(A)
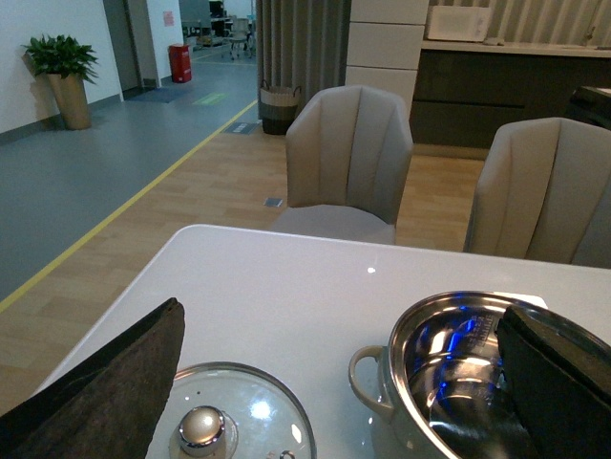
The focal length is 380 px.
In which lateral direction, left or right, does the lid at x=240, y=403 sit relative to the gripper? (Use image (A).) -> Left
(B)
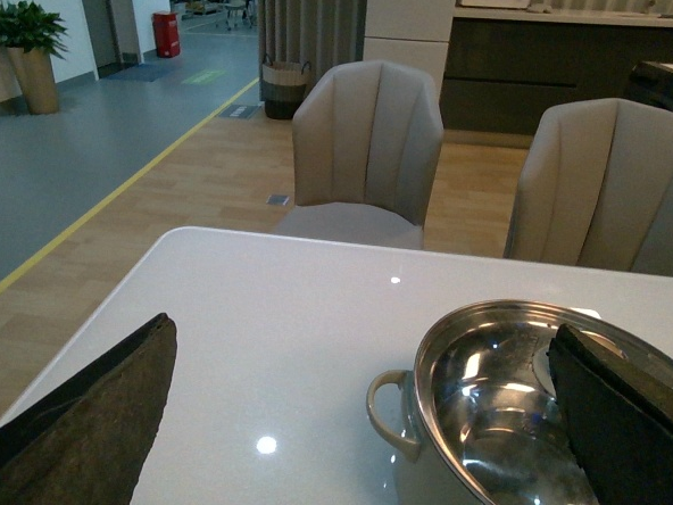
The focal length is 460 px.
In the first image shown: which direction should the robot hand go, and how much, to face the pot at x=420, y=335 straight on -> Right 12 centimetres, down 23 centimetres
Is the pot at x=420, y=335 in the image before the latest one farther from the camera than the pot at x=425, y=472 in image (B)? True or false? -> True
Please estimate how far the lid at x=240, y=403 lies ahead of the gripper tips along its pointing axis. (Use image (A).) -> 22 centimetres
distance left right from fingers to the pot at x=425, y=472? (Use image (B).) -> Right 7 centimetres
